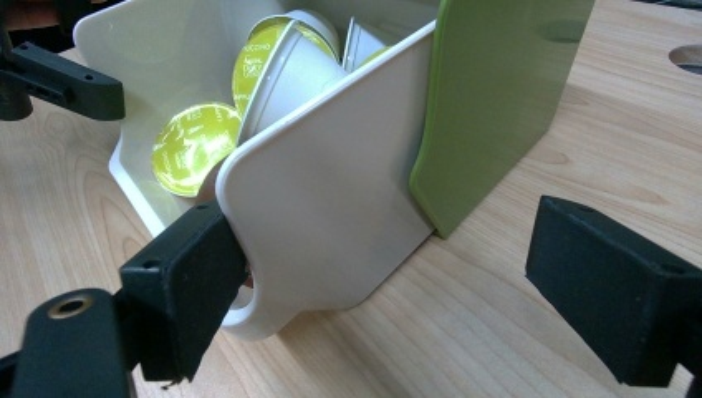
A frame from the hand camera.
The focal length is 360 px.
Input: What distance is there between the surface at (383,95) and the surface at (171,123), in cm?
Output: 14.0 cm.
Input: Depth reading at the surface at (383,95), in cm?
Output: 8.6 cm.
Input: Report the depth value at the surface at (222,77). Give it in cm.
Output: 20.2 cm.
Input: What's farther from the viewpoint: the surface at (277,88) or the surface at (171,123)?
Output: The surface at (171,123).
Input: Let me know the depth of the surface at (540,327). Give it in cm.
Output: 15.4 cm.
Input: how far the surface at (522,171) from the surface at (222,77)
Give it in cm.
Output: 18.3 cm.
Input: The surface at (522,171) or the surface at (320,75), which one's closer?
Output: The surface at (320,75).
